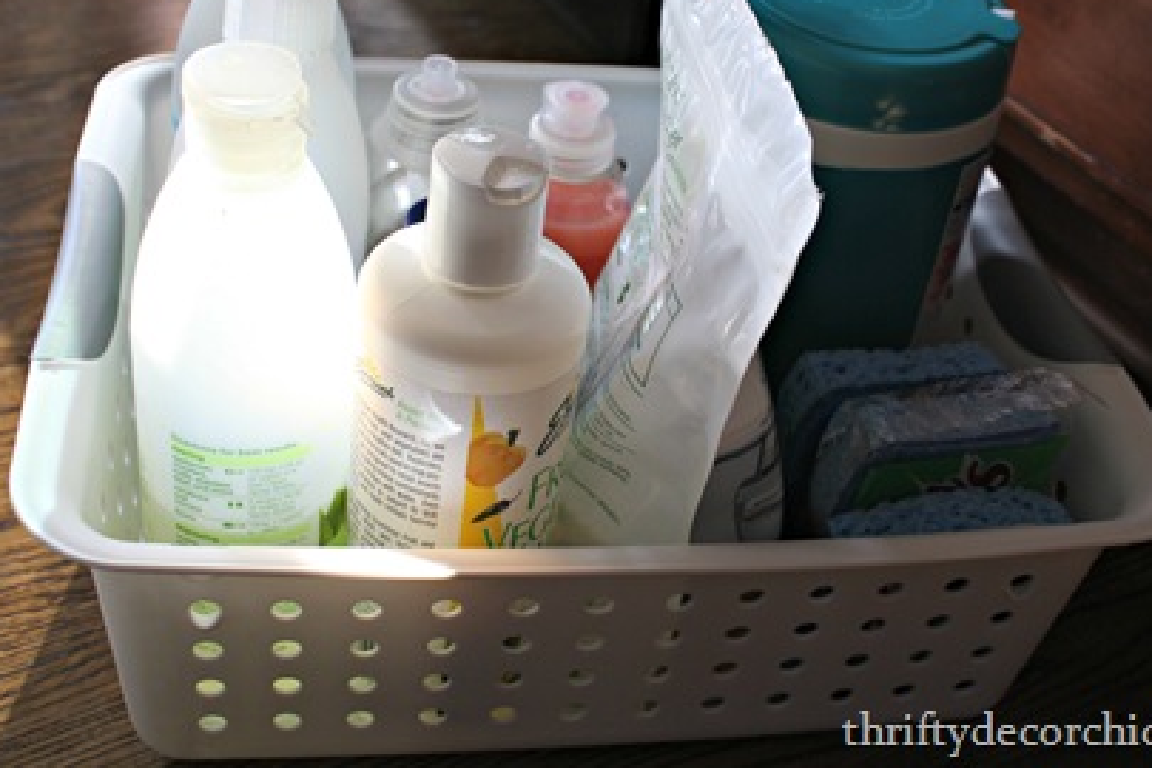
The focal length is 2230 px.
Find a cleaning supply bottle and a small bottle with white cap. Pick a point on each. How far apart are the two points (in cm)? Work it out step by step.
Cleaning supply bottle: at (246, 317), depth ≈ 72.0 cm
Small bottle with white cap: at (467, 359), depth ≈ 70.1 cm
Offset in the image plane ≈ 7.4 cm
Depth offset = 72.0 - 70.1 = 1.9 cm
Distance = √(offset in the image plane² + depth offset²) = √(7.4² + 1.9²) = 7.6 cm
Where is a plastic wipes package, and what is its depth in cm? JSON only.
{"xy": [686, 268], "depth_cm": 74.3}
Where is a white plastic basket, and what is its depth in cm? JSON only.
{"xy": [547, 604], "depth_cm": 73.7}
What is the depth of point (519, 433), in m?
0.724
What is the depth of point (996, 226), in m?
0.922
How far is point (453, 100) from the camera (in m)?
0.831
